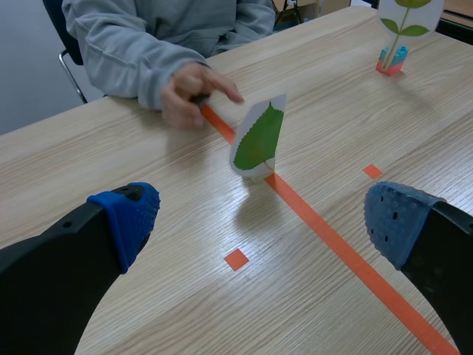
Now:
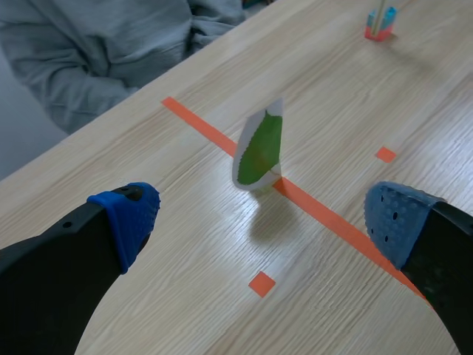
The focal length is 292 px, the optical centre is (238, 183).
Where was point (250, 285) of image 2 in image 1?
[225, 259]
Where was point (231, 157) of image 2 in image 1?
[232, 146]
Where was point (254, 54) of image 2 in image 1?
[273, 64]
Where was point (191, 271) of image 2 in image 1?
[175, 237]
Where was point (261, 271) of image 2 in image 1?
[238, 248]
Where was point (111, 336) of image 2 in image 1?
hidden
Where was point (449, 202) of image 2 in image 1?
hidden
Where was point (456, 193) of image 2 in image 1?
hidden
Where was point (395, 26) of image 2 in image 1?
[405, 65]
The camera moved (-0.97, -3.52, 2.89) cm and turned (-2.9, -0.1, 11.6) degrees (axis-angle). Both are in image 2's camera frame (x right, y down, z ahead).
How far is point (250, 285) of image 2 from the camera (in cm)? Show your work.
Match in image 1: (225, 259)
Lens distortion: small
Without the rotation = (225, 259) rotated by (2.9, 0.1, -11.6) degrees = (240, 244)
Shift in y = 244 − 285 = -41 px
Pixels from centre = 244 − 183 = 61 px
Depth = (focal length × move down − pixels from centre × move ahead) / shift = (292 × (-3.52) − 61 × 2.89) / (-41) = (-1027.84 − 176.29) / (-41) = -1204.13 / (-41) = 29.4 cm
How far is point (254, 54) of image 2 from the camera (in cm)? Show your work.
Match in image 1: (273, 64)
Lens distortion: small
Without the rotation = (273, 64) rotated by (2.9, 0.1, -11.6) degrees = (248, 42)
Shift in y = 42 − 54 = -12 px
Pixels from centre = 42 − 183 = -141 px
Depth = (focal length × move down − pixels from centre × move ahead) / shift = (292 × (-3.52) − (-141) × 2.89) / (-12) = (-1027.84 − (-407.49)) / (-12) = -620.35 / (-12) = 51.7 cm
